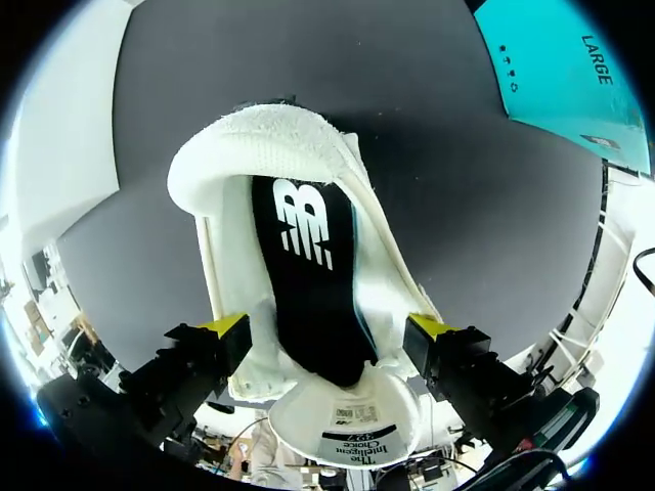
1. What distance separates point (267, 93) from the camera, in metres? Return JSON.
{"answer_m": 0.131}
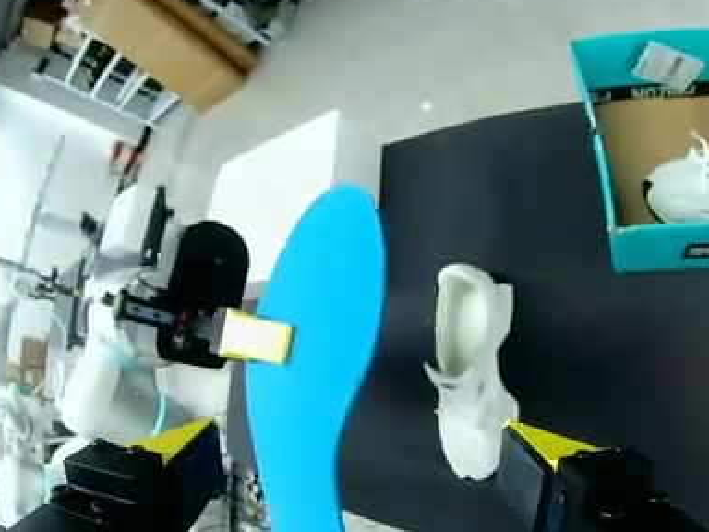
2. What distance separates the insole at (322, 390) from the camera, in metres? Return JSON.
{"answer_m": 0.182}
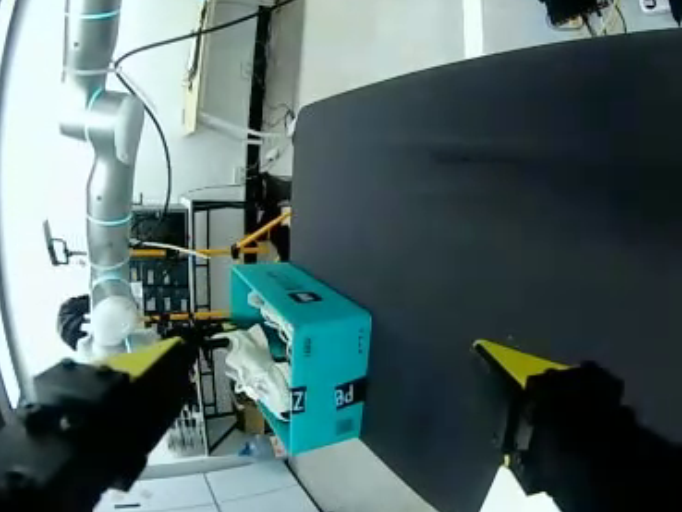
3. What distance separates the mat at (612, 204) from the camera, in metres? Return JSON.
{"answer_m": 0.316}
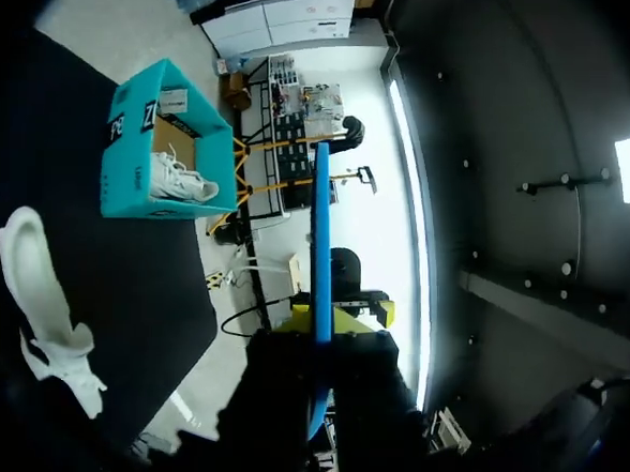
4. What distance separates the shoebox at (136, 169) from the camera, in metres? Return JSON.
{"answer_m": 0.268}
